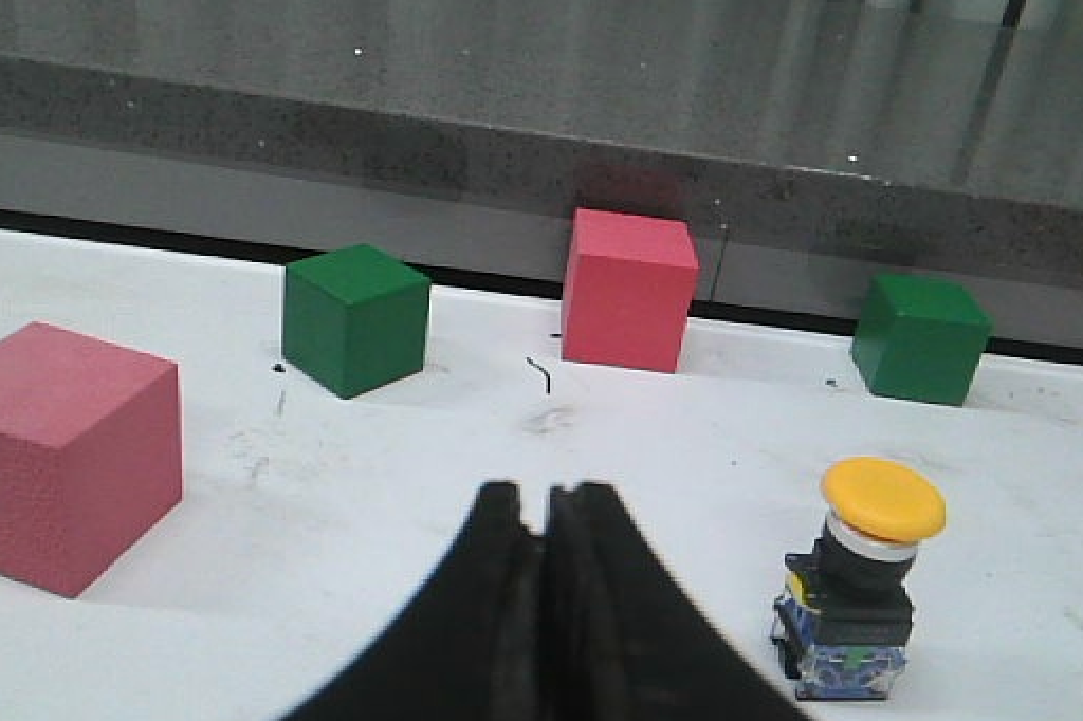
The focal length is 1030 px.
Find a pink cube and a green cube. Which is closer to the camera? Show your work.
Pink cube: at (41, 442), depth ≈ 31.1 cm
Green cube: at (356, 305), depth ≈ 44.4 cm
Comparison: 31.1 < 44.4
Closer: pink cube
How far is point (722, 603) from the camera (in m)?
0.38
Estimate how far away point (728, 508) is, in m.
0.43
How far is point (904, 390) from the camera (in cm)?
53.4
